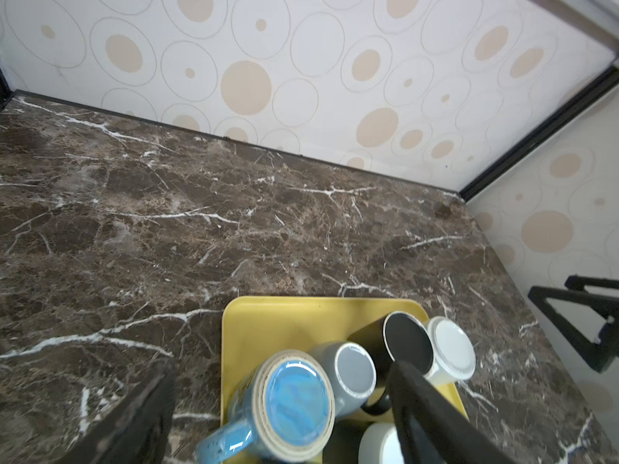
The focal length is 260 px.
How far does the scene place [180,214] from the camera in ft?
1.377

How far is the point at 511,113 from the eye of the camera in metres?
0.714

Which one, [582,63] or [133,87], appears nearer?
[133,87]

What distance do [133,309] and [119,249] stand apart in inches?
3.52

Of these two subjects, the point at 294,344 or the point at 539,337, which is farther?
the point at 539,337

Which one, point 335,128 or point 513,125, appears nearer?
point 335,128

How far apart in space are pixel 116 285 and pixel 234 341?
17.3 centimetres

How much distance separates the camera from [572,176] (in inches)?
28.10

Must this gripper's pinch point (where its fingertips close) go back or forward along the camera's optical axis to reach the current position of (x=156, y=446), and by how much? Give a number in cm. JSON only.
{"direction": "back", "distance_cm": 1.7}

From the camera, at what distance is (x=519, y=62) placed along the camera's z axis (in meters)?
0.608

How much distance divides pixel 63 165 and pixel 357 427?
0.554 metres

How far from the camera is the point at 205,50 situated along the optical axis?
1.521 ft

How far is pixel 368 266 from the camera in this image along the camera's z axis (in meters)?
0.541

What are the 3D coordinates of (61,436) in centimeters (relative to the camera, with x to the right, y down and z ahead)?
(-24.6, 19.1, 23.3)

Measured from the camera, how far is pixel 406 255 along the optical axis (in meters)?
0.606

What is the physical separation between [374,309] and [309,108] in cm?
42.7

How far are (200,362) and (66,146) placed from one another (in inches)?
15.83

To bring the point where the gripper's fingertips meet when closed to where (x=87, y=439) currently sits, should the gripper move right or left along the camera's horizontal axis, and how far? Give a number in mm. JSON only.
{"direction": "left", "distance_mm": 43}

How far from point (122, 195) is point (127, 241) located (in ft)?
0.273

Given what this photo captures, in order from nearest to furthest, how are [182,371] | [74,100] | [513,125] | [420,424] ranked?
[420,424], [182,371], [74,100], [513,125]

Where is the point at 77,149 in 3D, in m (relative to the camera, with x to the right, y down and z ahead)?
(-0.392, -0.130, 0.400)

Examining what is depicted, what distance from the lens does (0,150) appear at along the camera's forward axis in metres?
0.345

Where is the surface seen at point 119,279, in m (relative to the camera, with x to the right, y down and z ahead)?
(-0.259, 0.060, 0.328)

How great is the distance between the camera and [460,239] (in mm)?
732

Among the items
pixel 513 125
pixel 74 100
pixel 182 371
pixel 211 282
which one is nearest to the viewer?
pixel 182 371

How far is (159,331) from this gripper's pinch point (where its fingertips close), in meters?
0.298

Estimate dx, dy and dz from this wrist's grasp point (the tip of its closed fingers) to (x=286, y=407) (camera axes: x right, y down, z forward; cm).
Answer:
(-1.0, 9.7, 13.9)
